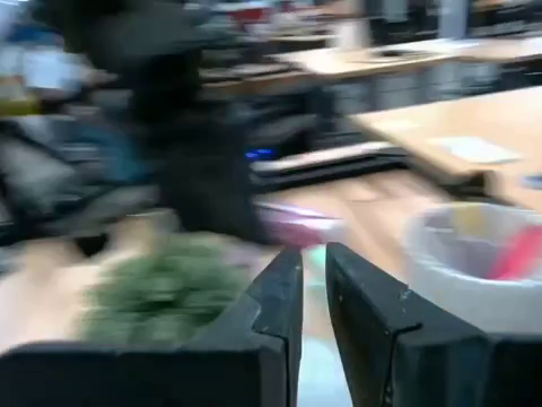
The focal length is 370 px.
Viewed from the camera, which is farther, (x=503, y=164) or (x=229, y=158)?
(x=503, y=164)

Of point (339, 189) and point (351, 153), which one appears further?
point (351, 153)

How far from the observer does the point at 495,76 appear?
2.39 meters

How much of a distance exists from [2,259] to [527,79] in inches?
112.69

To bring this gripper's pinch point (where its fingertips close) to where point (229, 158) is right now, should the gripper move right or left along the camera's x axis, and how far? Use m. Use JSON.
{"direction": "left", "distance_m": 0.036}

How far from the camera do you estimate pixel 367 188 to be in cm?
66.2

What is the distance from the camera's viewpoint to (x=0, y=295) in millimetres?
509

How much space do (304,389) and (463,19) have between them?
3.54m

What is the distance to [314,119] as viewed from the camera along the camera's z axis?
26.1cm

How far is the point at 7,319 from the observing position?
1.505 ft

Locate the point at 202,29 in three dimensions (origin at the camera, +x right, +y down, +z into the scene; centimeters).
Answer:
(-3.6, -9.2, 19.6)

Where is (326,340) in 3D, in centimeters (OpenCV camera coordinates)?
(5.5, 13.3, 35.7)

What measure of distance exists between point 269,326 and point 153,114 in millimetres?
177

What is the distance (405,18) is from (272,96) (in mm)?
3481

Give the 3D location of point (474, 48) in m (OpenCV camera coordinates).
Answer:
(1.428, -1.087, 2.522)

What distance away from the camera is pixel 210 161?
201mm

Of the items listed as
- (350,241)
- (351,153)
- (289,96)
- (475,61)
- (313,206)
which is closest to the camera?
(289,96)

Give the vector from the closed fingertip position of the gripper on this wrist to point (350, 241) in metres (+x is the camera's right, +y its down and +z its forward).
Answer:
(0.098, 0.034, 0.405)

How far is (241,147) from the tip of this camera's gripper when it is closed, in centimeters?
11.4

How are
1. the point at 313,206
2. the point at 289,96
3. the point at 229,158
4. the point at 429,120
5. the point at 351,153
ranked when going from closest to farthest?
1. the point at 229,158
2. the point at 289,96
3. the point at 313,206
4. the point at 351,153
5. the point at 429,120

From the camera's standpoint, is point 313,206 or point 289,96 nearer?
point 289,96

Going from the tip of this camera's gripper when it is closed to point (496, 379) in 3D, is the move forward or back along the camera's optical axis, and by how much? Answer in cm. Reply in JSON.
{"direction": "back", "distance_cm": 7.2}

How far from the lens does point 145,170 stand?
0.20 meters

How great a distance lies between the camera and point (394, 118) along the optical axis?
110.3cm

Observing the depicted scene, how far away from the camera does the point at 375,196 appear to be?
2.064 feet

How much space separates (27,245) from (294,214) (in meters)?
0.46

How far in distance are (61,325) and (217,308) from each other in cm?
27.6
